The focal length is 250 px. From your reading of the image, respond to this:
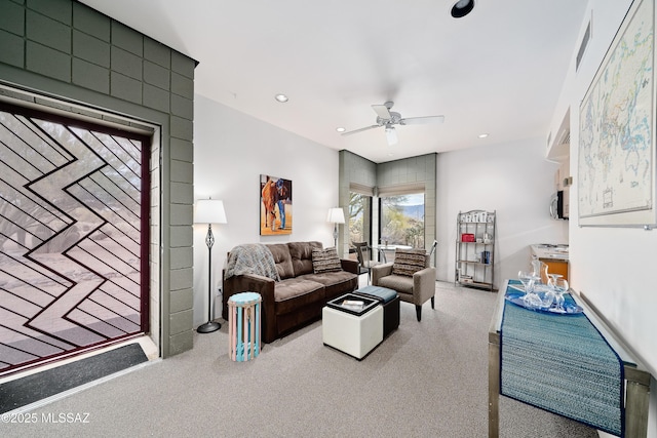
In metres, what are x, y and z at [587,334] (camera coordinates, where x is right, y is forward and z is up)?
(1.17, 1.11, -0.52)

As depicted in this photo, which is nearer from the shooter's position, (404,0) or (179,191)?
(404,0)

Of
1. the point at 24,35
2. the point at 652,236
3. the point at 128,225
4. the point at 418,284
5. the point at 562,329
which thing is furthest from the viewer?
the point at 418,284

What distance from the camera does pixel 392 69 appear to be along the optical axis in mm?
2504

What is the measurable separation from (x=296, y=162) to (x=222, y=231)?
5.92ft

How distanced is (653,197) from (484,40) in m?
1.92

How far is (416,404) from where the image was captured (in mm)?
1761

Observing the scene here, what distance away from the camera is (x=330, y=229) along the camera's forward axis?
16.9 feet

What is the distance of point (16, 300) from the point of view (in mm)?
2020

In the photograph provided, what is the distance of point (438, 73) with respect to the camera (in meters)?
2.57

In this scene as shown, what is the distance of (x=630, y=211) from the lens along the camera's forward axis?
3.26ft

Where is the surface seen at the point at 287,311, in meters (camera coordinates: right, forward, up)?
(-0.45, 2.74, -1.03)

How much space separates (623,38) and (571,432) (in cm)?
220

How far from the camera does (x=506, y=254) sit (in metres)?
4.73

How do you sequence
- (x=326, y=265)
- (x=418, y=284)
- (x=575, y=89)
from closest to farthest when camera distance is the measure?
(x=575, y=89) → (x=418, y=284) → (x=326, y=265)

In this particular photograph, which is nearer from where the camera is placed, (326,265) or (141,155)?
(141,155)

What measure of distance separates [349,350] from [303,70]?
2.83 meters

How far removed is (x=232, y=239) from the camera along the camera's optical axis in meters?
3.46

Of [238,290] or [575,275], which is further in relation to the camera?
[238,290]

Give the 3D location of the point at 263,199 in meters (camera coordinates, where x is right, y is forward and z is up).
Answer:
(-1.01, 3.81, 0.30)

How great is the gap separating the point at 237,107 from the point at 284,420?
3.51 m

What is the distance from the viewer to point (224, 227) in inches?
133

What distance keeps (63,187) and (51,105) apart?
706mm
